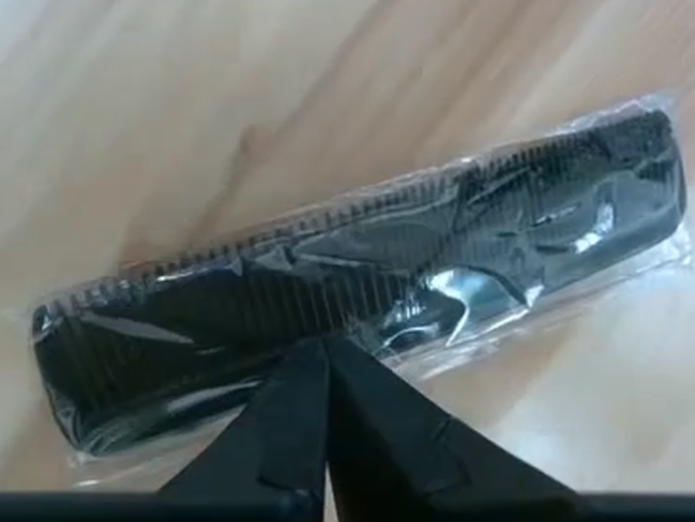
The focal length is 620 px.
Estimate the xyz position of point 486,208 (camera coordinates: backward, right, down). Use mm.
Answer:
(-105, 22, -9)

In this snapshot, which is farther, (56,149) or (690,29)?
(690,29)

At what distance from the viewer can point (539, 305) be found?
0.113 m

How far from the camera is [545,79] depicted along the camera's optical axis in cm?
10.2

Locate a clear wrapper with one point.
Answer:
(366,292)

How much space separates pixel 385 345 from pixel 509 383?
0.026 metres

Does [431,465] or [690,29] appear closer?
[431,465]

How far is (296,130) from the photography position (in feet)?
0.287

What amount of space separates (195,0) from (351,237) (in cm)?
4.1

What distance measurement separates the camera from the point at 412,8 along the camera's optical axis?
8.9 centimetres

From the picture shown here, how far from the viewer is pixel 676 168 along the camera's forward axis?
0.114 m

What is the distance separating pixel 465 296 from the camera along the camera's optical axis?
0.107m

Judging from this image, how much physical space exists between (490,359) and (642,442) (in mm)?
41

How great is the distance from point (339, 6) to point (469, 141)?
0.096 feet

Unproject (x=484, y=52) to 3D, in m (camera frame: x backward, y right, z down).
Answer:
(-0.095, 0.020, -0.031)

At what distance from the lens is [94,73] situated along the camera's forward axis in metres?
0.076

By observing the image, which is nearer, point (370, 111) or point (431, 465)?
point (431, 465)

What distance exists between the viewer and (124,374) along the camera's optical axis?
8.9 cm
